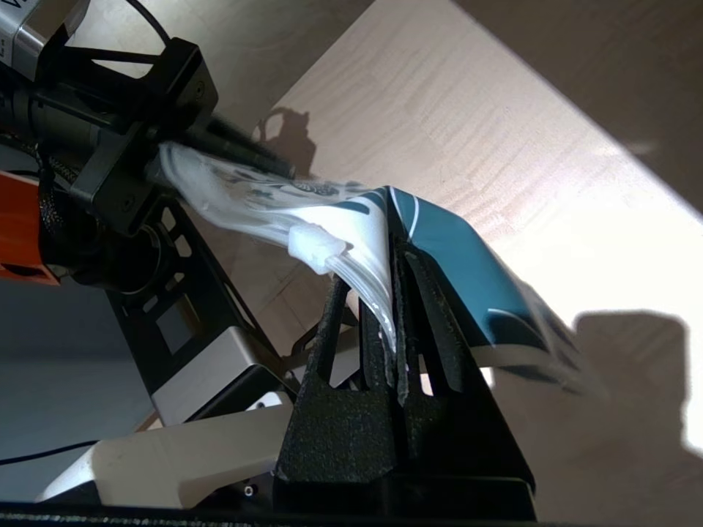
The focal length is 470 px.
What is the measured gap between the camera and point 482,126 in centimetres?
32.4

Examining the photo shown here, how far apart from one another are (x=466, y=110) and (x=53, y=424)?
1171 mm

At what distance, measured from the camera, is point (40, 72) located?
0.205 meters

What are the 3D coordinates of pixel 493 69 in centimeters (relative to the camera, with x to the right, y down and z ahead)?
(9.8, -13.4, 32.7)

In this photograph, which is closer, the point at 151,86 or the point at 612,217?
the point at 151,86

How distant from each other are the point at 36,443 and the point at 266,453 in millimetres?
968

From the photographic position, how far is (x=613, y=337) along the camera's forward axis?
269 mm

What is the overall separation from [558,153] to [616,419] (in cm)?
16.1

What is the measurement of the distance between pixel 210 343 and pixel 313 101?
28.8 cm

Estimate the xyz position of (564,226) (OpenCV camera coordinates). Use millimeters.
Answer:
(130, -23, 290)

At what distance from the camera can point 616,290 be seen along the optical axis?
0.893ft

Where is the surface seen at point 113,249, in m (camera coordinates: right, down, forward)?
(-0.262, -0.016, 0.507)

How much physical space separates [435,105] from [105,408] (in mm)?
1177

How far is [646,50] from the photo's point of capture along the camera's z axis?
285 mm

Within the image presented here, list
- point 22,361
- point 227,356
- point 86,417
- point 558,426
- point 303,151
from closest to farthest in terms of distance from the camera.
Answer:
point 558,426
point 303,151
point 227,356
point 22,361
point 86,417

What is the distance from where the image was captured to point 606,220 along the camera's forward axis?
280 millimetres

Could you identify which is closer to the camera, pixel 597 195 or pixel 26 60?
pixel 26 60

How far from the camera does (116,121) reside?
0.238m

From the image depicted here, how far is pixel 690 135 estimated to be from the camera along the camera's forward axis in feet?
0.880

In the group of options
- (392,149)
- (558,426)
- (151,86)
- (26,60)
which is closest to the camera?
(26,60)

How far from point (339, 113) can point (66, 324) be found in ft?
2.924

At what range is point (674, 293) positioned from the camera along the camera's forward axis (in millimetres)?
260

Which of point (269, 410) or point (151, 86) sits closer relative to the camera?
point (151, 86)
